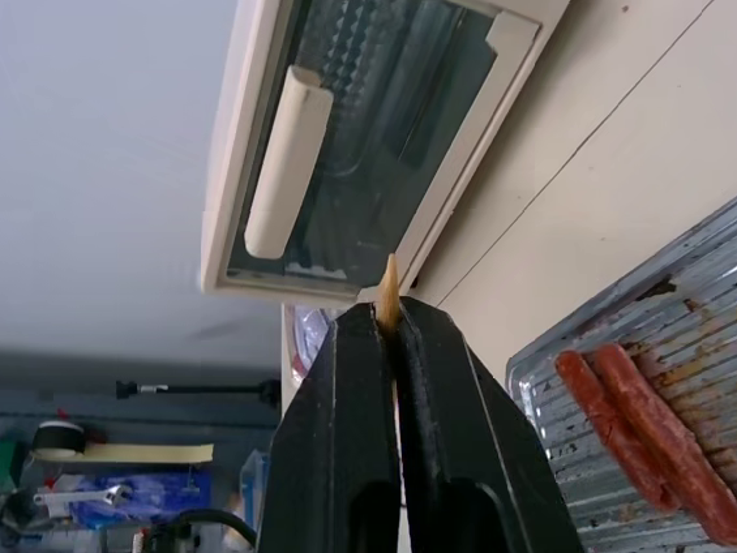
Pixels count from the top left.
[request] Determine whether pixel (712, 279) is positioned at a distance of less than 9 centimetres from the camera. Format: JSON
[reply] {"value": false}
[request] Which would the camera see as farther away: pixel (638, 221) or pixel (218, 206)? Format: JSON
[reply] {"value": "pixel (218, 206)"}
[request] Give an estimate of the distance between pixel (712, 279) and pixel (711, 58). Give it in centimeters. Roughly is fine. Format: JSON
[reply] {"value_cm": 10}
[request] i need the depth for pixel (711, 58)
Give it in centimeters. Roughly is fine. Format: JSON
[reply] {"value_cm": 24}
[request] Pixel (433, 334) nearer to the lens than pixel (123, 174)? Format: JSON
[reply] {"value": true}
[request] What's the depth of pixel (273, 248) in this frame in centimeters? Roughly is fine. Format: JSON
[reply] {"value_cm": 37}
